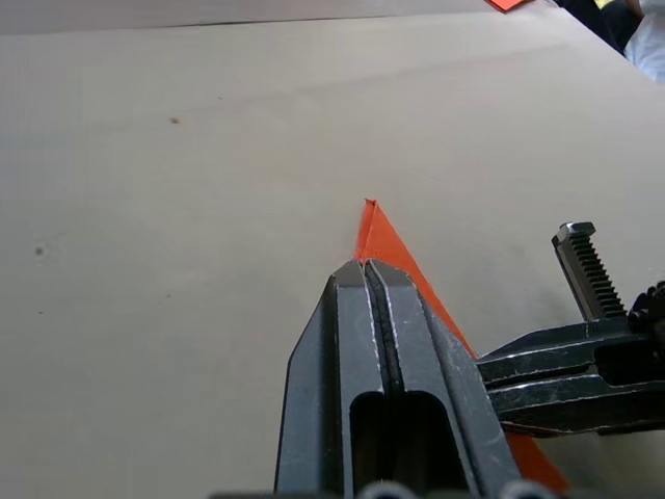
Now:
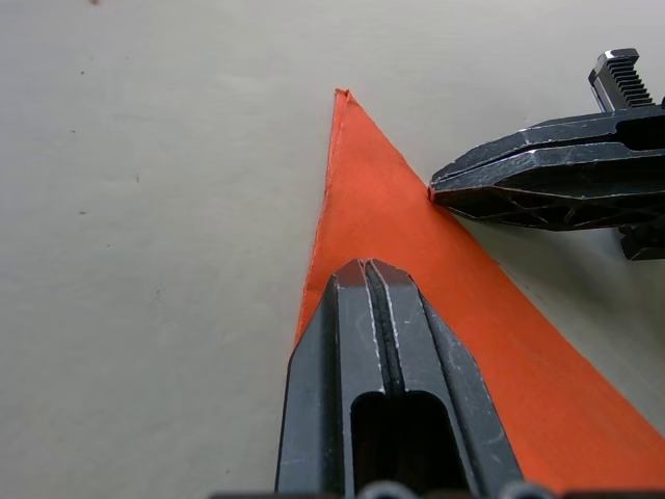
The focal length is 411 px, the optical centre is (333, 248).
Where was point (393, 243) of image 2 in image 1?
hidden
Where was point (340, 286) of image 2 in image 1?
on the gripper
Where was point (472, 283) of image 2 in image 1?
hidden
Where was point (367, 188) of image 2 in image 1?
hidden
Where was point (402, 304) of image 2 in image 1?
on the gripper
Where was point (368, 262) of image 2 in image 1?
on the gripper
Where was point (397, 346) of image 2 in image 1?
on the gripper
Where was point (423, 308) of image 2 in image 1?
on the gripper
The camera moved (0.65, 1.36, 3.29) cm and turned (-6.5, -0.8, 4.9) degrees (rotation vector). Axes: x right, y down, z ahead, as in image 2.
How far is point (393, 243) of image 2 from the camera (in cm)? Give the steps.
Same point in image 1: hidden, so can't triangulate
Estimated depth ≈ 11.3 cm
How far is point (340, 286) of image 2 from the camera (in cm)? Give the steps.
Same point in image 1: it moves with the camera, so can't triangulate
Estimated depth ≈ 7.7 cm
